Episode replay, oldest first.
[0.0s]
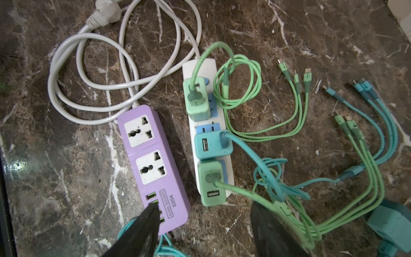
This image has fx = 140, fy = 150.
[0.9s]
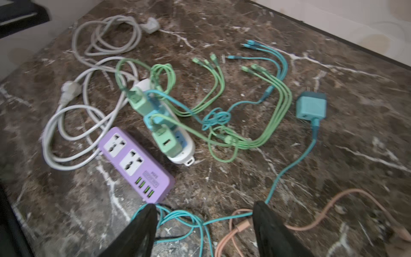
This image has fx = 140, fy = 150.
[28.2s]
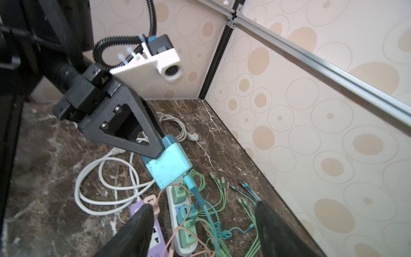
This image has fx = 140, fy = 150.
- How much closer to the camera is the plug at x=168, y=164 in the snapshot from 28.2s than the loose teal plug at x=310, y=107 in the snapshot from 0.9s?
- 0.104 metres
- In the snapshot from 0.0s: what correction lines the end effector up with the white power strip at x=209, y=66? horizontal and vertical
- 0.008 metres to the right; 0.066 metres up
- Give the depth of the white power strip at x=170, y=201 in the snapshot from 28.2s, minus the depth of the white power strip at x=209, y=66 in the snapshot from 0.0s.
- 0.175 metres
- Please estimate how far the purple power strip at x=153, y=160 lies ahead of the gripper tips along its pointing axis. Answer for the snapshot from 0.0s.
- roughly 0.093 metres
